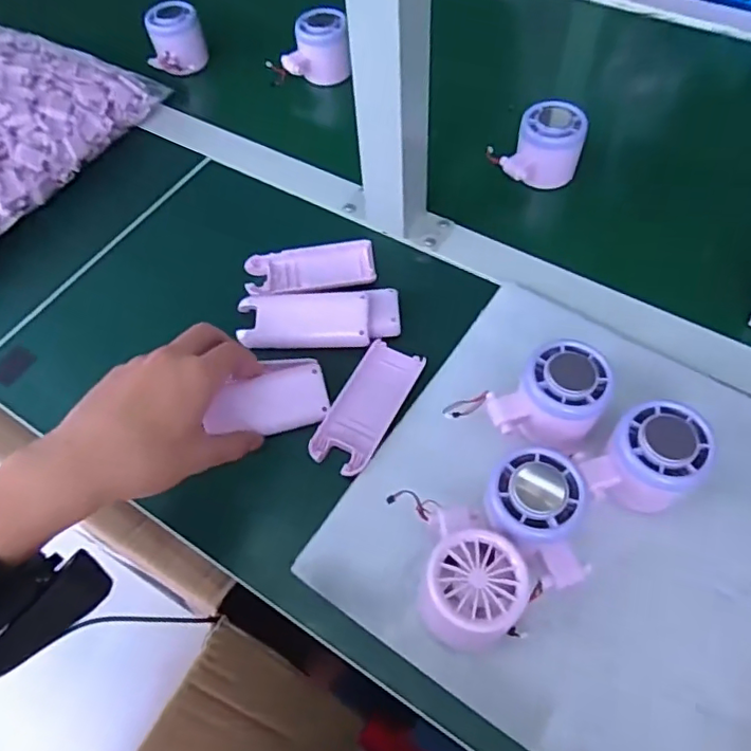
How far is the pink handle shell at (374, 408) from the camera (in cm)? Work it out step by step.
Opposite edges: (416, 356), (344, 477)
Real size: about 10.1 cm
Apparent size = sqrt((416 - 344)^2 + (477 - 356)^2) = 141 px
Focal length: about 600 px
Depth = focal length * real size / apparent size = 600 * 10.1 / 141 = 43.0 cm
